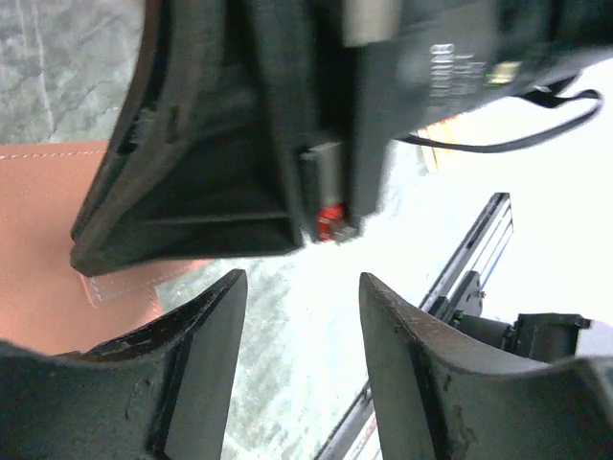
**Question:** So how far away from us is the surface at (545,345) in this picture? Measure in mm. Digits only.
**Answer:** 351

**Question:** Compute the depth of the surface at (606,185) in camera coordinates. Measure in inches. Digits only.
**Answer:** 20.6

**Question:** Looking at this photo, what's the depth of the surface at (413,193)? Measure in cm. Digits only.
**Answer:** 36.7

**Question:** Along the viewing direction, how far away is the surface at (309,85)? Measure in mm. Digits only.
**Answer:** 79

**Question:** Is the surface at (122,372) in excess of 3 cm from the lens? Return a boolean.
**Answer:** true

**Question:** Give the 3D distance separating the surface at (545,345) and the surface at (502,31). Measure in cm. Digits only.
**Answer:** 35.3

